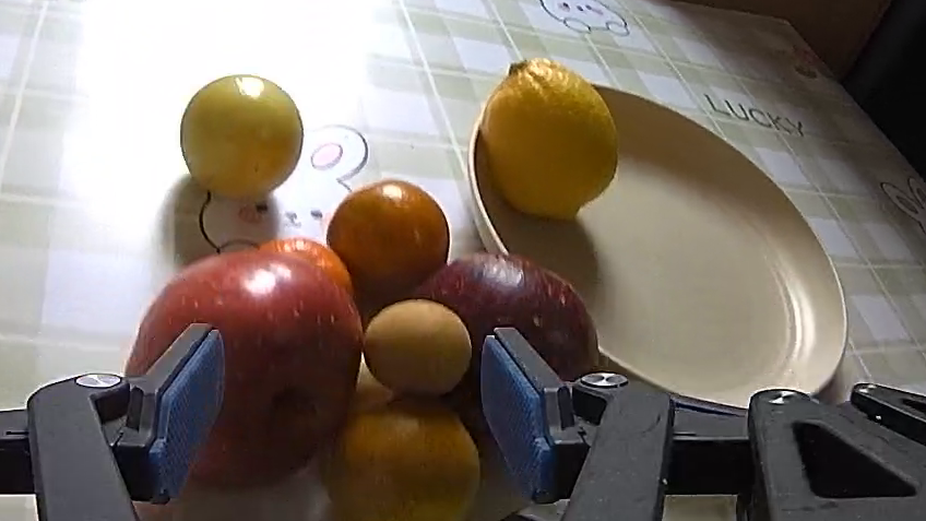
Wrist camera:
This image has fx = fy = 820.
(1) The red apple is the target. Which way does the lemon have to move in the image to reach it, right or left?
(A) left
(B) right
Solution: A
(2) As the image shows it, is the beige plate at (725, 275) left or right of the red apple?
(A) right
(B) left
Solution: A
(3) Which 3D move takes the orange at (403, 468) to the lemon at (547, 137), stated as camera left/right, up/down and forward/back distances?
(A) 7 cm right, 9 cm down, 12 cm forward
(B) 7 cm left, 9 cm up, 12 cm forward
(C) 7 cm right, 9 cm up, 12 cm forward
(D) 7 cm left, 9 cm down, 12 cm forward
Solution: C
(4) Measured from the camera, is the lemon farther or closer than the red apple?
(A) closer
(B) farther
Solution: B
(5) Is the red apple at a larger or smaller distance from the camera than the beige plate at (725, 275)? Choose farther or closer.
(A) closer
(B) farther
Solution: A
(6) which way does the red apple move in the image to get to the orange at (403, 468), up or down?
(A) down
(B) up
Solution: A
(7) Would a finger opening of 4 cm be too small for the lemon?
(A) No
(B) Yes
Solution: B
